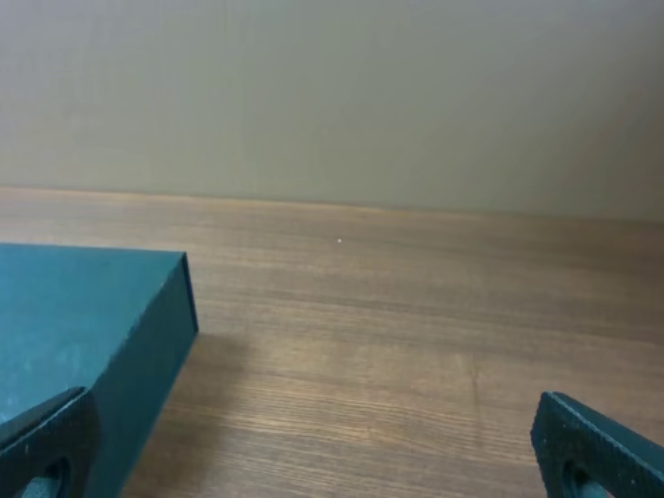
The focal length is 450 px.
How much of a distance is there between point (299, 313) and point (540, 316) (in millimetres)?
223

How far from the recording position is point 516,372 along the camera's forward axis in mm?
357

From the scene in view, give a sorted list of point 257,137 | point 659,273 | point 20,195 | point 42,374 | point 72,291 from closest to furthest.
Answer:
point 42,374, point 72,291, point 659,273, point 257,137, point 20,195

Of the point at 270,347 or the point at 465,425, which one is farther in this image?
the point at 270,347

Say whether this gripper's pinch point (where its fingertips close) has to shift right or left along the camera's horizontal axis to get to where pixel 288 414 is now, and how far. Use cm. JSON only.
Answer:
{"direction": "left", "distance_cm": 2.8}

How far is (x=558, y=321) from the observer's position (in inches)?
16.23

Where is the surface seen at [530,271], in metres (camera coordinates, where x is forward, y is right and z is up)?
(0.483, 0.211, -0.024)

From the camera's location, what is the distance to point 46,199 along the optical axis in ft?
2.08

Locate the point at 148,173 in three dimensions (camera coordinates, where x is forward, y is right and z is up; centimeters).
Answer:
(64.8, -26.9, 11.0)

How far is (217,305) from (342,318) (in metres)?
0.12

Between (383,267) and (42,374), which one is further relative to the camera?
(383,267)

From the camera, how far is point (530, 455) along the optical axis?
0.963 ft

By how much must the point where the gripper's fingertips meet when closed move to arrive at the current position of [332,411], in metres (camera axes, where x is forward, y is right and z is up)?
(0.226, 0.004, -0.082)

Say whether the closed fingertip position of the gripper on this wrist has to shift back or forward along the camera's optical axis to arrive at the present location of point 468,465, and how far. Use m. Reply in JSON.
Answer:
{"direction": "forward", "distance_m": 0.191}

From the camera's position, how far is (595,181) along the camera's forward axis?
577mm

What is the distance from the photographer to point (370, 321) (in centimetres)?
41.0

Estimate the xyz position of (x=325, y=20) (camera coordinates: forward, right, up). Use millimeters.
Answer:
(522, -7, 268)

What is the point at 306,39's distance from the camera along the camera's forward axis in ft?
1.75

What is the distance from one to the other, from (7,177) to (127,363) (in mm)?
594

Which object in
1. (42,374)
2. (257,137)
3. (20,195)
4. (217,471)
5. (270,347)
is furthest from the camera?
(20,195)

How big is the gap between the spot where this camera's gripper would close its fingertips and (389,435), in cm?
23.2

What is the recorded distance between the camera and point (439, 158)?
0.59m

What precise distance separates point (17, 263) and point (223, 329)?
0.17m

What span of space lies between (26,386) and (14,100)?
56.1 centimetres

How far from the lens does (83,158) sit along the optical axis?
0.65 metres

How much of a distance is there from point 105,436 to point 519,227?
1.663ft

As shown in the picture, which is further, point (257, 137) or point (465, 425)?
point (257, 137)
